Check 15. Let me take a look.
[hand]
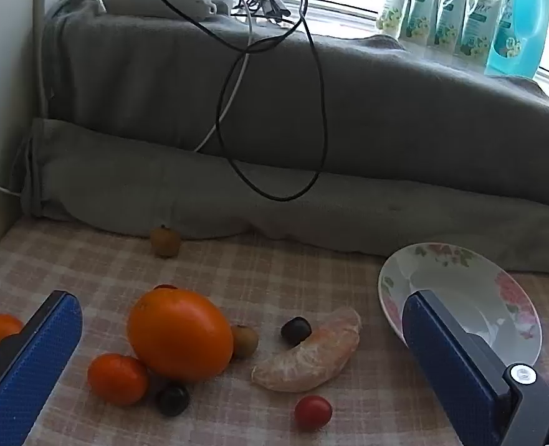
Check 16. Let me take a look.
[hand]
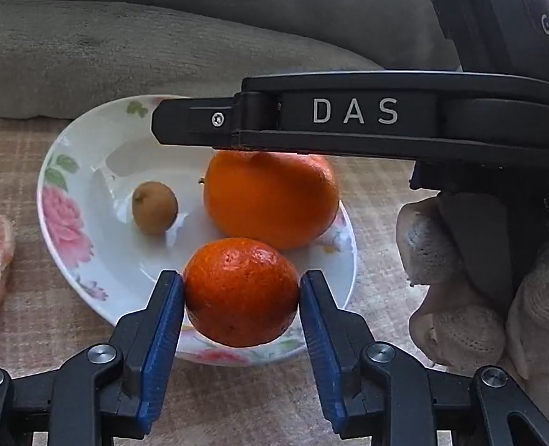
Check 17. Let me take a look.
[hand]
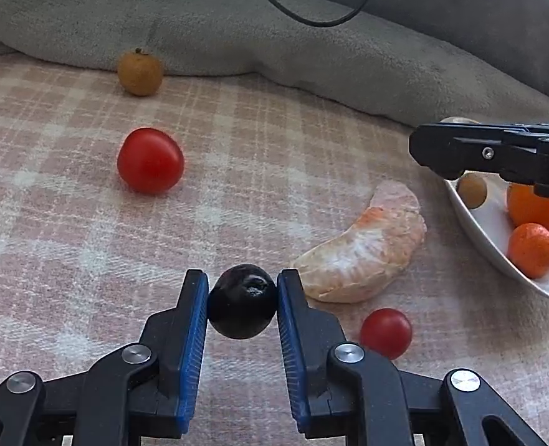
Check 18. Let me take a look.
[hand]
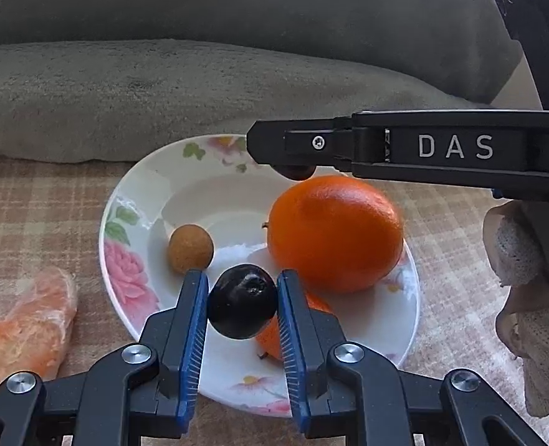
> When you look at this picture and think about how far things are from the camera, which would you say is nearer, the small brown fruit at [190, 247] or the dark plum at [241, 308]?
Of the two, the small brown fruit at [190, 247] and the dark plum at [241, 308], the one nearest the camera is the dark plum.
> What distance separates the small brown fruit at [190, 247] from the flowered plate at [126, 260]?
The small brown fruit at [190, 247] and the flowered plate at [126, 260] are 3.5 centimetres apart.
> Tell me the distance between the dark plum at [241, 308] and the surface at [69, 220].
Between the dark plum at [241, 308] and the surface at [69, 220], the distance is 14.6 centimetres.
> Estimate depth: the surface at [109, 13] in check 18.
Relative to the camera, the surface at [109, 13] in check 18 sits at a depth of 20.3 centimetres.
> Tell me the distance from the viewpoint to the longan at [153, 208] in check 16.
The estimated depth of the longan at [153, 208] in check 16 from the camera is 18.9 centimetres.
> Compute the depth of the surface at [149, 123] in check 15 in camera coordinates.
The camera depth at the surface at [149, 123] in check 15 is 38.0 centimetres.
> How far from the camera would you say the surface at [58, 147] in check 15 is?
The camera depth at the surface at [58, 147] in check 15 is 34.1 centimetres.
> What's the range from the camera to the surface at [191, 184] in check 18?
The z-distance from the camera to the surface at [191, 184] in check 18 is 22.5 centimetres.
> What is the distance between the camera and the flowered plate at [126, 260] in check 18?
From the lens, the flowered plate at [126, 260] in check 18 is about 17.0 centimetres away.
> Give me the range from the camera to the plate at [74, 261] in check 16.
Looking through the camera, the plate at [74, 261] in check 16 is about 14.5 centimetres away.
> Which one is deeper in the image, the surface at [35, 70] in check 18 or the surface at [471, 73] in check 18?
When the surface at [471, 73] in check 18 and the surface at [35, 70] in check 18 are compared by camera distance, the farther is the surface at [471, 73] in check 18.
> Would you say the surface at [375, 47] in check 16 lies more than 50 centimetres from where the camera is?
Nope.
